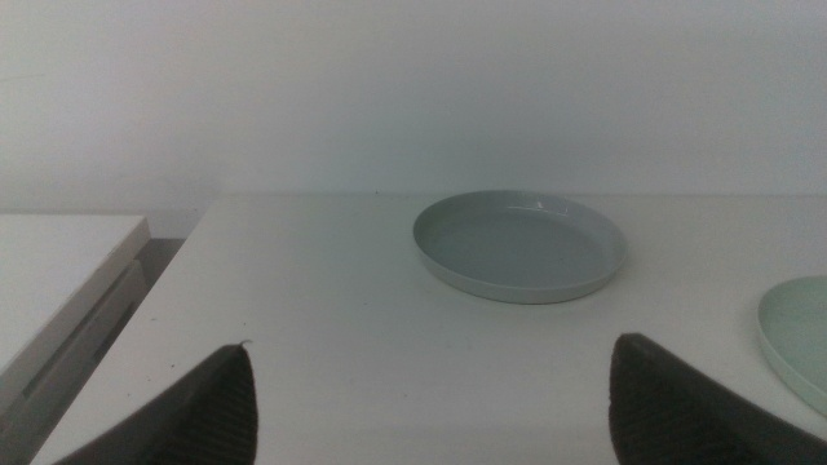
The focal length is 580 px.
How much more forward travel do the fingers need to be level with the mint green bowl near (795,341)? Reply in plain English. The forward offset of the mint green bowl near (795,341) from the gripper's fingertips along the tool axis is 25.7 cm.
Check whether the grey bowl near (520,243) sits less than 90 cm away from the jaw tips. Yep
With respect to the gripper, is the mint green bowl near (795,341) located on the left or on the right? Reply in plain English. Relative to the end effector, the mint green bowl near (795,341) falls on the right.
